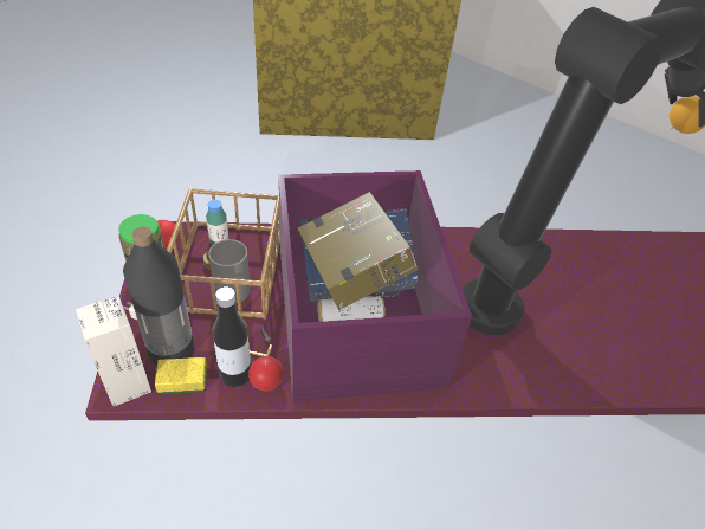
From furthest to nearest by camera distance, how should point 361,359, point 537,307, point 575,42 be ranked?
point 537,307
point 361,359
point 575,42

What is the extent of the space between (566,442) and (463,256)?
0.896 metres

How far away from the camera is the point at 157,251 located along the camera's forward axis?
38.19 inches

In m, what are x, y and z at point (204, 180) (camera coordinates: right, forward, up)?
(-0.676, 2.722, 0.382)

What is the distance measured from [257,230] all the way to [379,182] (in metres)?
0.335

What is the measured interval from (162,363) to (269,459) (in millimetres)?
822

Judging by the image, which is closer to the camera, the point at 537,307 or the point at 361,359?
the point at 361,359

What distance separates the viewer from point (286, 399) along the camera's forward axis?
110.9cm

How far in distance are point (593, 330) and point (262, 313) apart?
2.328 ft

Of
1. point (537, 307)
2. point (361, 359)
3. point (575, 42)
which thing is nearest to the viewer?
point (575, 42)

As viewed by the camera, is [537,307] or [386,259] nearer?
[386,259]

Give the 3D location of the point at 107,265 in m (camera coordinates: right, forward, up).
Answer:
(-0.953, 2.319, -0.005)

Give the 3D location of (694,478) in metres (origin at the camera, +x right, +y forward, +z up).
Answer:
(1.082, 1.861, -0.677)

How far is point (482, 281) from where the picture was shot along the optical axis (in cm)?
121.1

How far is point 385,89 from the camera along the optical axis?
112.52 inches

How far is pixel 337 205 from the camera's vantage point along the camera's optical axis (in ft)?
4.231

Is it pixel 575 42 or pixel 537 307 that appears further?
pixel 537 307

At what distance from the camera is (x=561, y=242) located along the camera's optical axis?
1.470 metres

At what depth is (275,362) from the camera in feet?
3.603

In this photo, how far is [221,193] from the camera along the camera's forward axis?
134.1cm

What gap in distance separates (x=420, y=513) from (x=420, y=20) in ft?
6.600

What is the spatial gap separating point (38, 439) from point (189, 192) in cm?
102.5

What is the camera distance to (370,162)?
2907 millimetres
